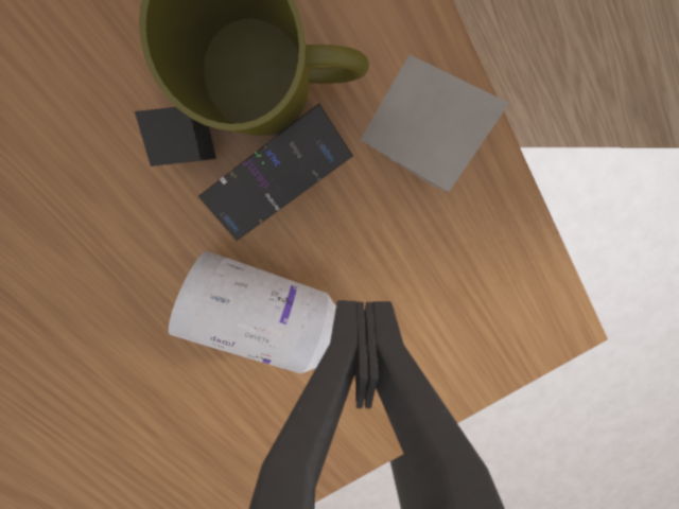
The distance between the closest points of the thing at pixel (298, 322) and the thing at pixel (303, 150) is 2.6 cm.
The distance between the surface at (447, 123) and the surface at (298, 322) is 17.8 cm.
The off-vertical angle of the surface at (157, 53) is 0°.
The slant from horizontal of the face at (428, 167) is 27°.
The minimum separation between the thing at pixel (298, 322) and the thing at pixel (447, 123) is 11.7 cm.
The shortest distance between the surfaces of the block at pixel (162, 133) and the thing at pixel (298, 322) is 6.5 cm.
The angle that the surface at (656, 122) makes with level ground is 90°.
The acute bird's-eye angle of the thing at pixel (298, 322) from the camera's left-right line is 23°.
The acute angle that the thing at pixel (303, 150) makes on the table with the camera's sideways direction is 35°.
